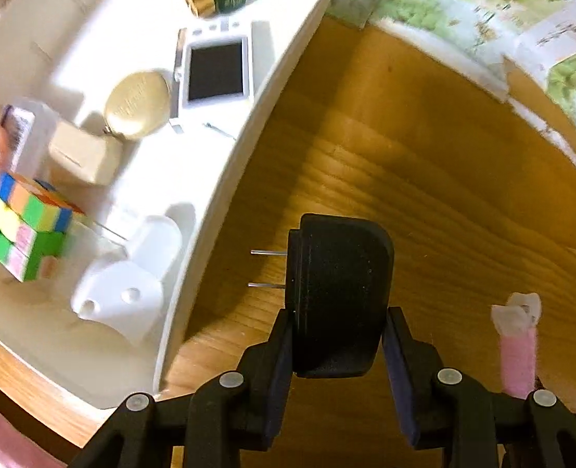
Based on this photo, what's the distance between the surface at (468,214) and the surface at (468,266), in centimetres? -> 4.0 centimetres
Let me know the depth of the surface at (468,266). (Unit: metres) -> 0.213 metres
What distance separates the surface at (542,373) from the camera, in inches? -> 8.7 inches
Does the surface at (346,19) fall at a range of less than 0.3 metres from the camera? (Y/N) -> Y
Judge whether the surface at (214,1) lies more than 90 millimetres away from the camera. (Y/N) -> Y
